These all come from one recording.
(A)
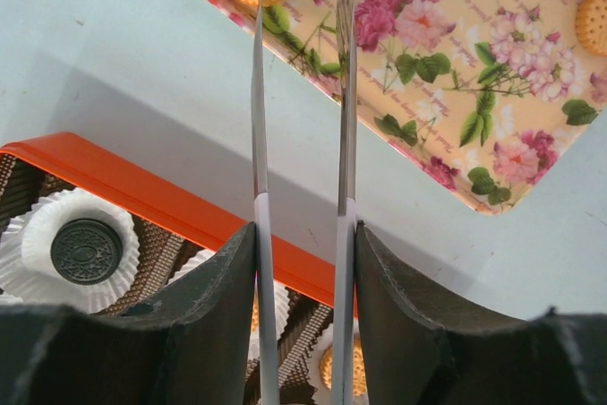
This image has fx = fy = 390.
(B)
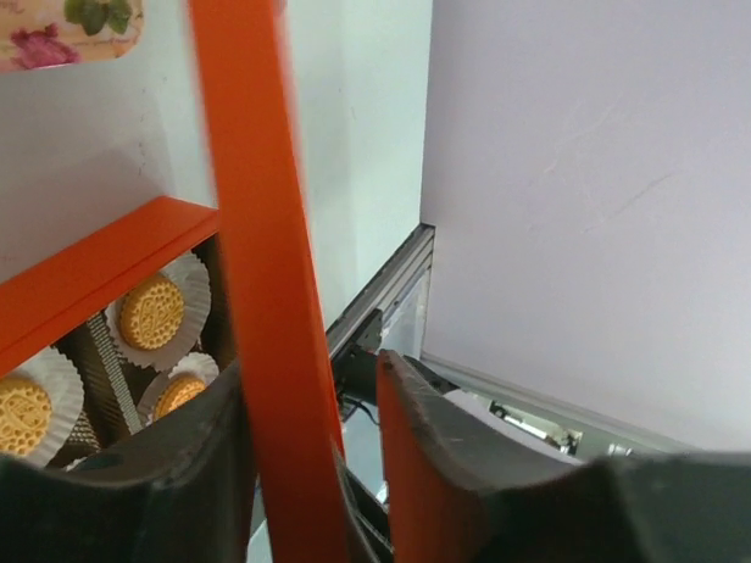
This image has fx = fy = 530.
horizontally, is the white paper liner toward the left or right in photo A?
left
